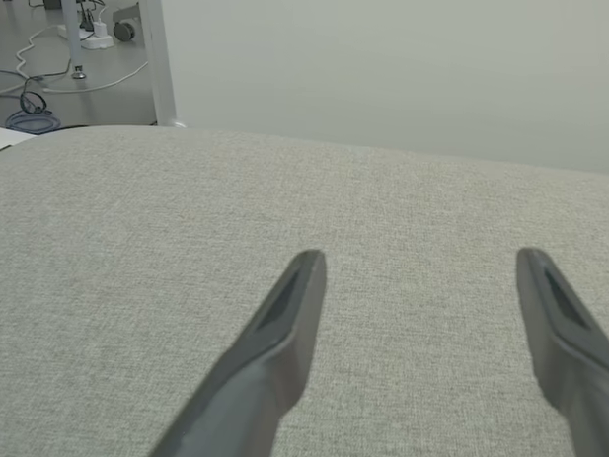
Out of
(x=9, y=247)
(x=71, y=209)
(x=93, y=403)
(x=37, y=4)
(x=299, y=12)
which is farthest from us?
(x=37, y=4)

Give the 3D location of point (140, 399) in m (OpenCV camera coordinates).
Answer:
(-0.070, 0.074, 0.225)

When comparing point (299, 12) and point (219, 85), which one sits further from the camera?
point (219, 85)

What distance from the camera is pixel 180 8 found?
25.64 inches

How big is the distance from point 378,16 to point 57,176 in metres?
0.404

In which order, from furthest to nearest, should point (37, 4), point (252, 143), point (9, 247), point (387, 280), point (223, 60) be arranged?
1. point (37, 4)
2. point (223, 60)
3. point (252, 143)
4. point (9, 247)
5. point (387, 280)

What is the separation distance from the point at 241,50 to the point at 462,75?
0.293m

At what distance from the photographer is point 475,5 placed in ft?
1.819

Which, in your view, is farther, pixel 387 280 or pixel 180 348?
pixel 387 280

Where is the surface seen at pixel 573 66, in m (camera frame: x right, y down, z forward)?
(0.341, -0.209, 0.562)

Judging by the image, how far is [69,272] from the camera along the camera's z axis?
294 mm

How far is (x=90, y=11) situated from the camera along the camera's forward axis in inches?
83.23

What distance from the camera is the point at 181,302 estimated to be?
0.270m

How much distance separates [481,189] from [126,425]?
291 millimetres

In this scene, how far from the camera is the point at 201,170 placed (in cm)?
39.3

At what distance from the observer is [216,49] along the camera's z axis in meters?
0.671

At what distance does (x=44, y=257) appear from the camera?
12.11 inches

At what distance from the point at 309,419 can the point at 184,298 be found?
10.0 centimetres

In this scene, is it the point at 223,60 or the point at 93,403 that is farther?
the point at 223,60

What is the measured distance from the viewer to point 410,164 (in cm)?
41.5

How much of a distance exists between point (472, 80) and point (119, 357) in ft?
1.761

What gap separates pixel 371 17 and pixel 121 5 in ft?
6.356

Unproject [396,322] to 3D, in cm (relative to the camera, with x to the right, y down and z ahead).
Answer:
(4.9, 5.0, 25.2)
